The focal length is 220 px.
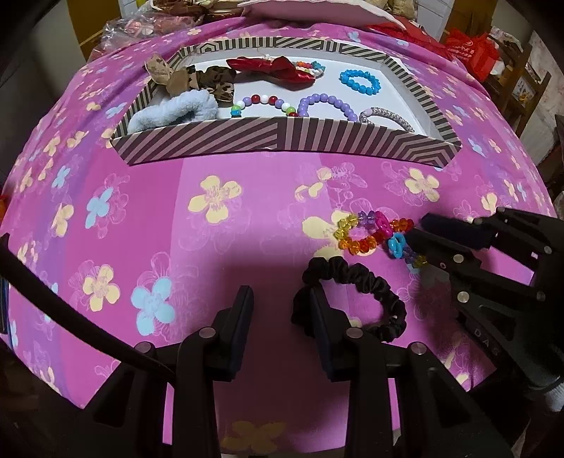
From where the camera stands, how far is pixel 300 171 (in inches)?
6.48

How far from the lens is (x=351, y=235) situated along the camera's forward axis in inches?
5.71

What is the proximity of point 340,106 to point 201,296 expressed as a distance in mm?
220

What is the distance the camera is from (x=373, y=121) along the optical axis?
0.638 ft

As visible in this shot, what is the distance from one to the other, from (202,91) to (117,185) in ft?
0.379

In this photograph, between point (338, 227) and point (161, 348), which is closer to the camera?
point (161, 348)

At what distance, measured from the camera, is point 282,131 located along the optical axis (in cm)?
14.8

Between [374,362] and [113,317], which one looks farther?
[113,317]

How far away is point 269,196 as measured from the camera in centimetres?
15.5

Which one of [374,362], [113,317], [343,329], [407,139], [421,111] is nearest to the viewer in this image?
[374,362]

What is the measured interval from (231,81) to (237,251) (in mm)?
202

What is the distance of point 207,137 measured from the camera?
14.7cm

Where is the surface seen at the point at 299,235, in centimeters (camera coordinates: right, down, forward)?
(1.2, -0.1, 14.5)

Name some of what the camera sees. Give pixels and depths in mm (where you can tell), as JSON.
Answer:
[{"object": "leopard-print scrunchie", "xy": [212, 79], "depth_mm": 184}, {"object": "blue bead bracelet", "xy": [360, 81]}, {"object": "silver bracelet", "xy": [386, 118]}, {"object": "red bow", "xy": [275, 69], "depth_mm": 189}, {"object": "pale blue scrunchie", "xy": [173, 113], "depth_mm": 140}, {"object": "striped box", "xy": [282, 141], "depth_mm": 158}]

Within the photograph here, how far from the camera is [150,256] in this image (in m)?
0.134

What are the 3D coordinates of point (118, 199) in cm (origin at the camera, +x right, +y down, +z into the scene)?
(-14.5, -3.3, 15.0)

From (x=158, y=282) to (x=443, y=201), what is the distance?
248mm

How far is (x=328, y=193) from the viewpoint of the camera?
0.158m
